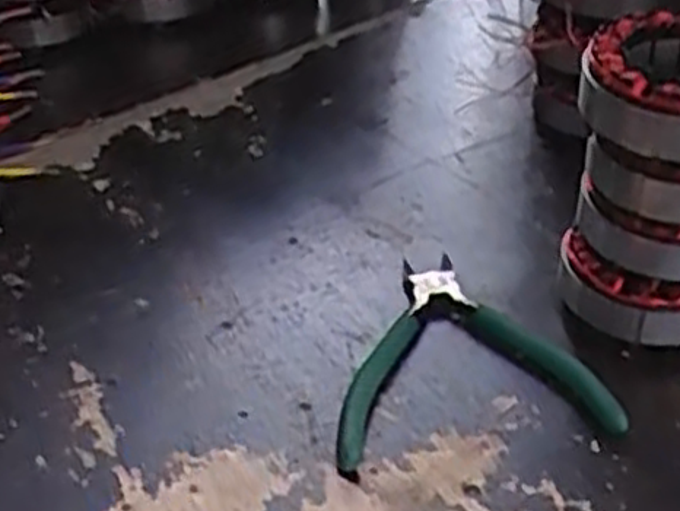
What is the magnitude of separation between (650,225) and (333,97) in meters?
0.313

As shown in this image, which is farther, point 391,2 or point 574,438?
point 391,2

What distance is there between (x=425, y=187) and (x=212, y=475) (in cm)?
24.7

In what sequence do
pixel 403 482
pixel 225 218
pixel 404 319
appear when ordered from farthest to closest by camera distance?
pixel 225 218 → pixel 404 319 → pixel 403 482

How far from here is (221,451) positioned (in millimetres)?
445

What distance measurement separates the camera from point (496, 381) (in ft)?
1.560

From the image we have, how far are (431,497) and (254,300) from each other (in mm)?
158

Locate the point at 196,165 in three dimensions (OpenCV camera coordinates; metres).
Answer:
(-0.092, -0.058, 0.641)

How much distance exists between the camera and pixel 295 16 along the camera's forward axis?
33.30 inches

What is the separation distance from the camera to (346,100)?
70.2 centimetres

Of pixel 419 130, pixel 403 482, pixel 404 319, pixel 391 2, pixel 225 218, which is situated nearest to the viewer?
pixel 403 482

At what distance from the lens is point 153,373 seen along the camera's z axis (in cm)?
48.4

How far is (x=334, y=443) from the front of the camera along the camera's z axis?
0.445 meters

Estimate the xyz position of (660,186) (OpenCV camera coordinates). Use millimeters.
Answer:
(143, -31, 430)

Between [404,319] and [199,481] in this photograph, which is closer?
[199,481]

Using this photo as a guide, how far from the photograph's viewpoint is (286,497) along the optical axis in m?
0.423

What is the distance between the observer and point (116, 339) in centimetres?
50.9

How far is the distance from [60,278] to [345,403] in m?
0.188

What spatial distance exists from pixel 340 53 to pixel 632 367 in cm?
38.2

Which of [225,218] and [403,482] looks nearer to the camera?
[403,482]

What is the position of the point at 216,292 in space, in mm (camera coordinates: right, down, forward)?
(-66, 20, 536)

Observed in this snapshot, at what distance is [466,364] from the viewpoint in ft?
1.602

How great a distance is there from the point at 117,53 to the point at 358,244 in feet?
1.071
